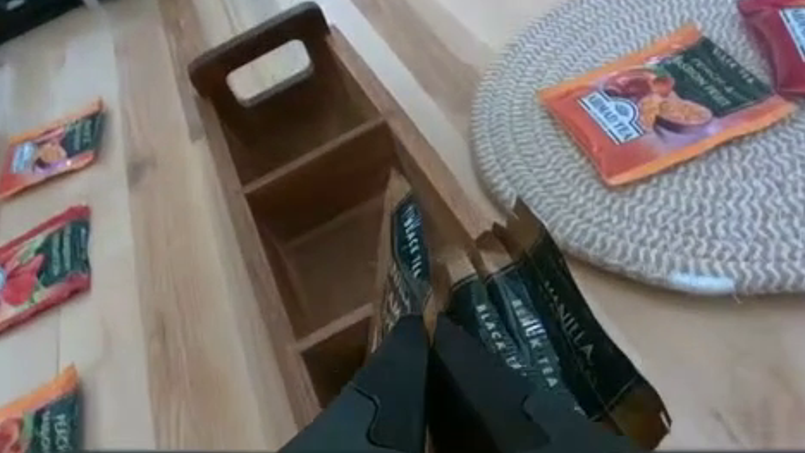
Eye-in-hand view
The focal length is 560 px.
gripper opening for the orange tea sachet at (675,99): 7.6 centimeters
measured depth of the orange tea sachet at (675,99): 23.1 centimeters
